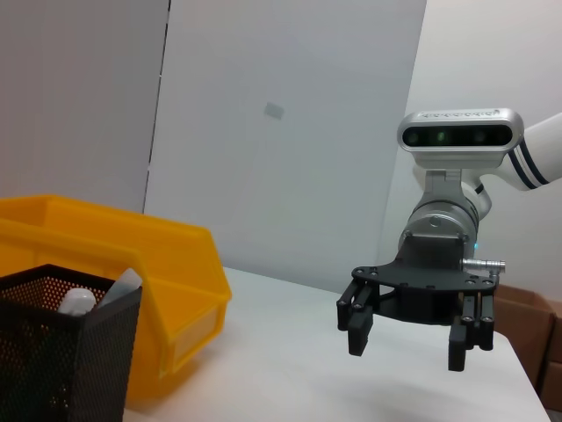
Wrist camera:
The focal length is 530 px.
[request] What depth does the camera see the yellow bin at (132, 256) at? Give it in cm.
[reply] Roughly 39.1cm
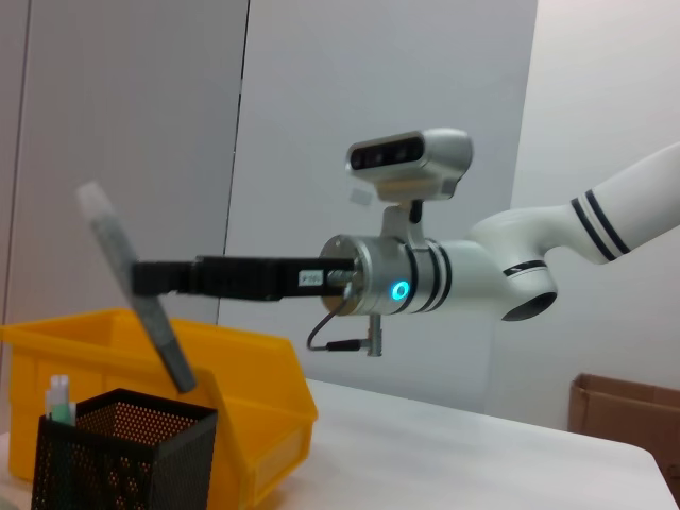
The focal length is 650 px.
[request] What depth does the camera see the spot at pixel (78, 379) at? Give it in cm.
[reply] Roughly 47.6cm
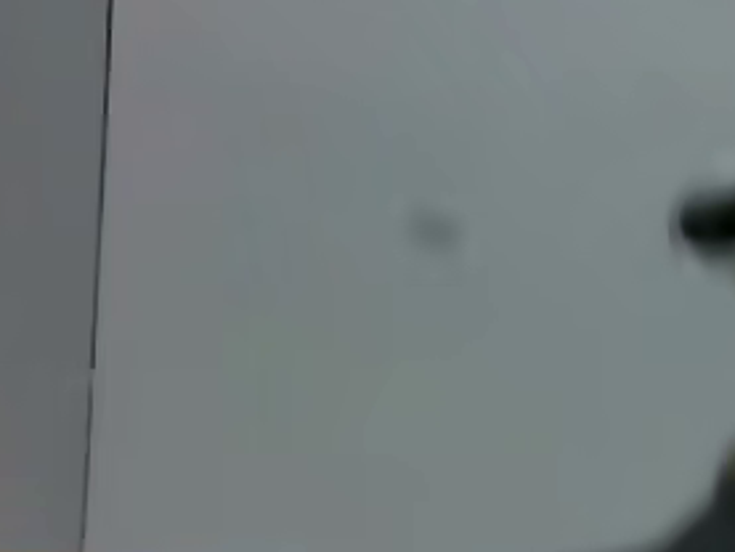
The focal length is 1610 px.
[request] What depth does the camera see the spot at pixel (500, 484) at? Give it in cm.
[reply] Roughly 88.5cm
